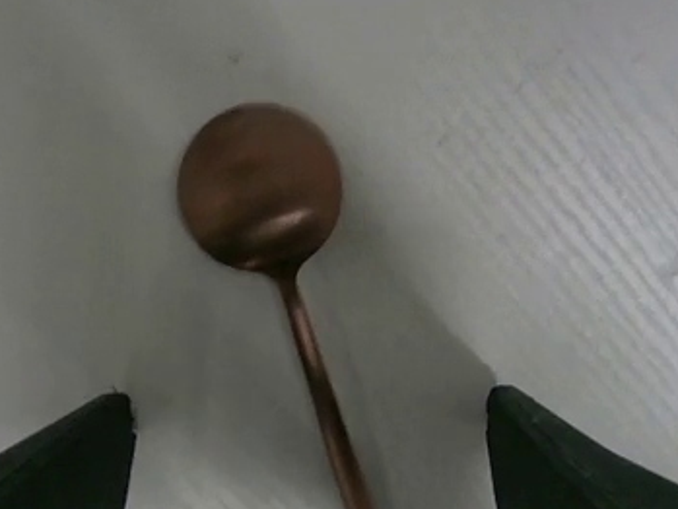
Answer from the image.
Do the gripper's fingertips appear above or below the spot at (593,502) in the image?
above

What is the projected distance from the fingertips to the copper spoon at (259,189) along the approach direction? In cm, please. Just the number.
2.6

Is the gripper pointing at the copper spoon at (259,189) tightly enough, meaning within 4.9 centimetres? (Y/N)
Y

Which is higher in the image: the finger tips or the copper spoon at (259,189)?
the copper spoon at (259,189)

